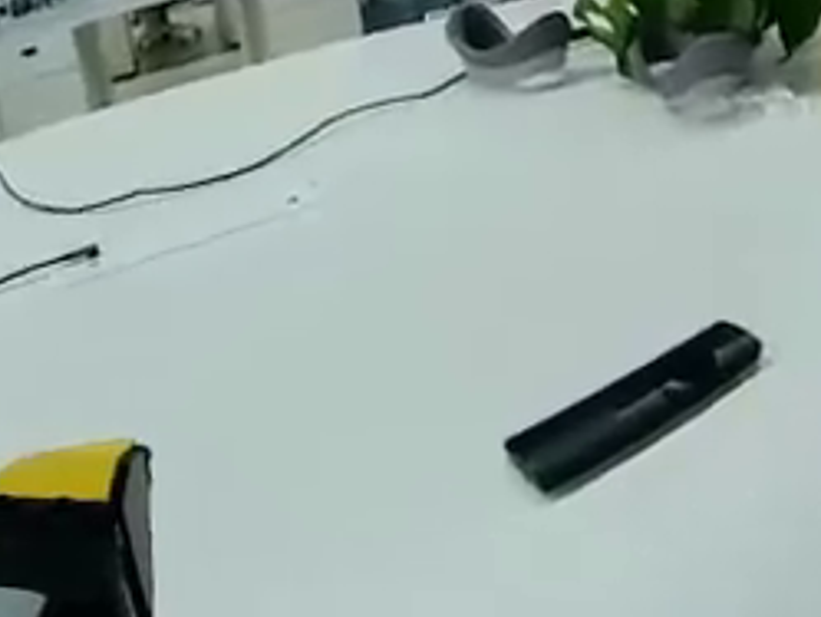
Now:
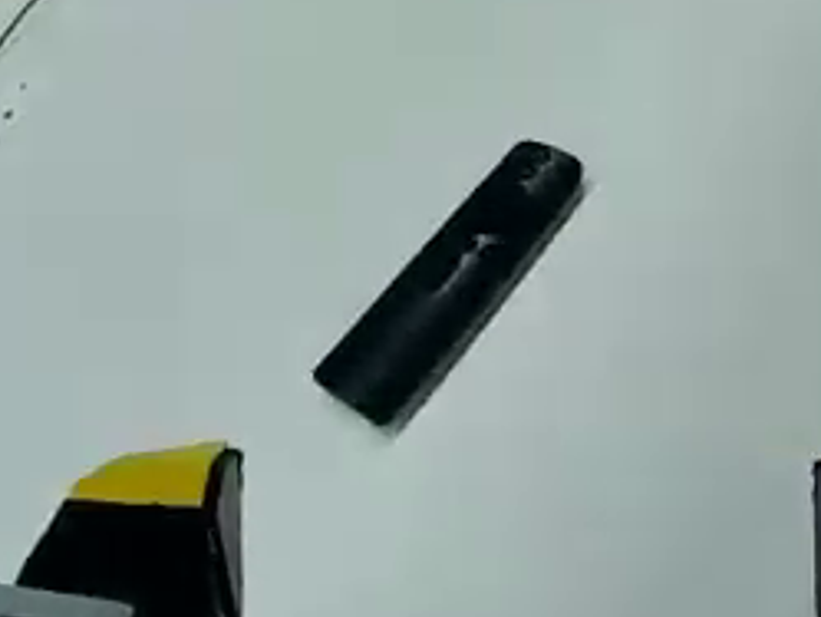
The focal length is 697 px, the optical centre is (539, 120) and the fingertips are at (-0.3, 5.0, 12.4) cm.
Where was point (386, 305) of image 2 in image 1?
[579, 410]
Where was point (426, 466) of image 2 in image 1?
[572, 531]
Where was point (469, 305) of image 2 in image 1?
[646, 426]
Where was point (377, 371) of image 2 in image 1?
[556, 454]
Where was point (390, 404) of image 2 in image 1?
[559, 478]
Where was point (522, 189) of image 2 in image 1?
[713, 355]
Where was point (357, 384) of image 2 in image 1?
[537, 459]
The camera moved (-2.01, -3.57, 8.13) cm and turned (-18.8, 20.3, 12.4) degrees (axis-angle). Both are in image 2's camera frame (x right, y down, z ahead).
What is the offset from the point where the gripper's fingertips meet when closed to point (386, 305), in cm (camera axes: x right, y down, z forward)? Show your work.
Match in image 1: (579, 410)
Lens distortion: too large to triangulate
Depth by eye ≈ 27.1 cm
Right of the camera ≈ -6.2 cm
Down from the camera ≈ 7.5 cm
From the fingertips = (right, down, depth) - fingertips = (-6.2, 7.5, 27.1) - (-0.3, 5.0, 12.4) = (-5.9, 2.5, 14.7) cm
Would closing now pinch that exact spot? no
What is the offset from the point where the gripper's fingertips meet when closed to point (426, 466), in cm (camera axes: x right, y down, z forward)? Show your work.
Match in image 1: (572, 531)
Lens distortion: too large to triangulate
Depth by eye ≈ 23.0 cm
Right of the camera ≈ -4.1 cm
Down from the camera ≈ 12.6 cm
From the fingertips = (right, down, depth) - fingertips = (-4.1, 12.6, 23.0) - (-0.3, 5.0, 12.4) = (-3.8, 7.6, 10.6) cm
Would closing now pinch that exact spot? no
